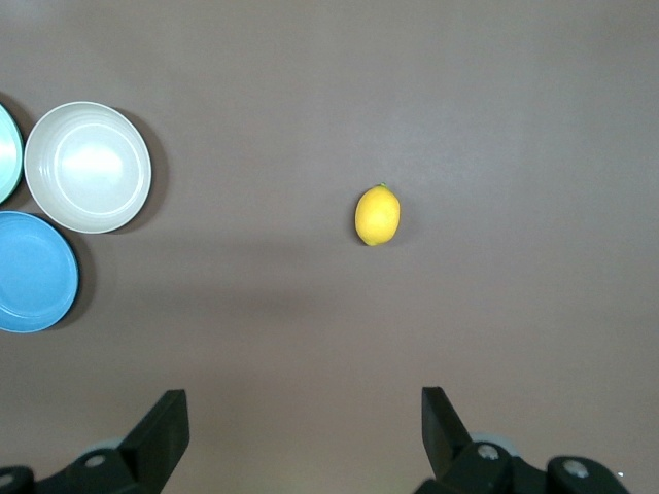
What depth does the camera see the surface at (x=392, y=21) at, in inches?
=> 23
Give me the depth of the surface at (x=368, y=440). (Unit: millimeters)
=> 672
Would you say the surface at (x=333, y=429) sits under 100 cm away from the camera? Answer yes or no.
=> yes
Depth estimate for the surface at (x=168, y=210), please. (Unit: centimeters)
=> 63
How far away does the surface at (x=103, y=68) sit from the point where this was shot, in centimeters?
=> 61
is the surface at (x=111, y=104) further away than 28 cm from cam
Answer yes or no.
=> yes
